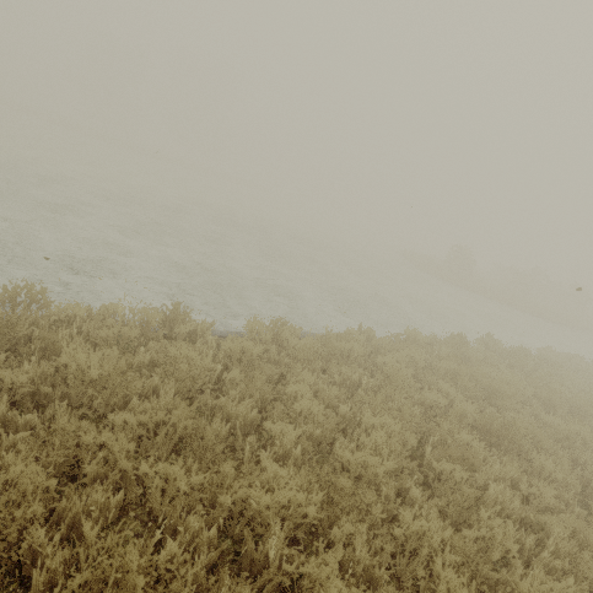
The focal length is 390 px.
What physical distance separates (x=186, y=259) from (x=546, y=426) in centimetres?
1036

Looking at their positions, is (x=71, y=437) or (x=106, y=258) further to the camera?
(x=106, y=258)

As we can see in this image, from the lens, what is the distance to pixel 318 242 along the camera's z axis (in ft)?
85.1

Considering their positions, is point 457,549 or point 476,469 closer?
point 457,549

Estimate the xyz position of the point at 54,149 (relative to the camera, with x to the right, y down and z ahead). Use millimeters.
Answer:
(-16429, -10086, 28481)

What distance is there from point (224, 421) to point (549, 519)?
405 centimetres

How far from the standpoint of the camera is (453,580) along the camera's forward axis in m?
2.94

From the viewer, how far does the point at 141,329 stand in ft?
20.0

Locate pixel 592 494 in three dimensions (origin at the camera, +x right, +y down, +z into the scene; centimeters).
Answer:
(429, 287, 533)

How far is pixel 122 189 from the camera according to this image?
20.6 meters

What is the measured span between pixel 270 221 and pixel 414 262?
45.3ft

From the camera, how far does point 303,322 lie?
10105 mm

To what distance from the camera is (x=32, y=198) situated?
13411 mm

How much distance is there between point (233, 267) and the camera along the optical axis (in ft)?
43.4

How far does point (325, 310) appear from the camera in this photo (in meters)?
11.9

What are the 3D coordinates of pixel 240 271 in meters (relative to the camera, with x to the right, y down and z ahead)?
(-1.77, -0.79, 12.88)

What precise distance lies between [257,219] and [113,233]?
15.2m

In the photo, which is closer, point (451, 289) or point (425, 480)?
point (425, 480)

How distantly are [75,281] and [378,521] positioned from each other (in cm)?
725

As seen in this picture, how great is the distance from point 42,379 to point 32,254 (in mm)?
5508

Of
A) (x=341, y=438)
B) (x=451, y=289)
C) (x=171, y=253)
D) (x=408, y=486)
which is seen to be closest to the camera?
(x=408, y=486)

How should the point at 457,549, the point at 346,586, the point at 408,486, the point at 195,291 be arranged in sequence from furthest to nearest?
the point at 195,291, the point at 408,486, the point at 457,549, the point at 346,586

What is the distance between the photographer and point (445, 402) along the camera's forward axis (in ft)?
22.3
